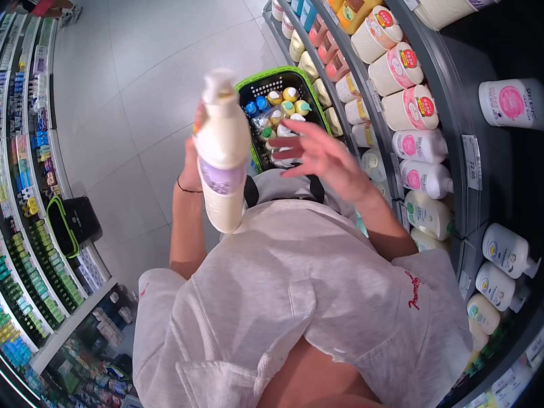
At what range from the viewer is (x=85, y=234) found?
1.336 meters

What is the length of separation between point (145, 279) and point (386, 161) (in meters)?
0.707

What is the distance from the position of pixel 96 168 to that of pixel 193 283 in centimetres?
191.8

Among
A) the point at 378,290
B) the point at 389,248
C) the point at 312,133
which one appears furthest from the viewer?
the point at 389,248

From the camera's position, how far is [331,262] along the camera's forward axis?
0.238 metres

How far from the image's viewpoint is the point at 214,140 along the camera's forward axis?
0.622 feet

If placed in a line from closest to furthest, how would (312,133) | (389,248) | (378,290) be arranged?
1. (378,290)
2. (312,133)
3. (389,248)

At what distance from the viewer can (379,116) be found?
538mm

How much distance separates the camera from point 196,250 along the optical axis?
358 millimetres

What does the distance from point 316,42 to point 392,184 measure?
2.201ft

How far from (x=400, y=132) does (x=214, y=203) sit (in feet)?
1.860

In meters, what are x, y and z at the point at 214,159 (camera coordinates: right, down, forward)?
(-0.056, -0.043, 0.196)

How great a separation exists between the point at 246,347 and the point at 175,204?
0.257 metres

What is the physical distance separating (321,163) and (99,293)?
7.442 ft

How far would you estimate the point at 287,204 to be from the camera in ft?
1.231

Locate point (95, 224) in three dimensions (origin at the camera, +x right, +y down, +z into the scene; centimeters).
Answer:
(-167.7, 20.0, 146.1)

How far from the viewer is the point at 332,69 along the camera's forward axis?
0.708m

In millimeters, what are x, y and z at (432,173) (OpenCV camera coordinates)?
(419, -78, 419)

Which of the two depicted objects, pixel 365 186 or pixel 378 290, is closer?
pixel 378 290

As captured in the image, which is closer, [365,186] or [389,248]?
[365,186]

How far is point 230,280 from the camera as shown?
0.230m

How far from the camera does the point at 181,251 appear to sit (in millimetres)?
345
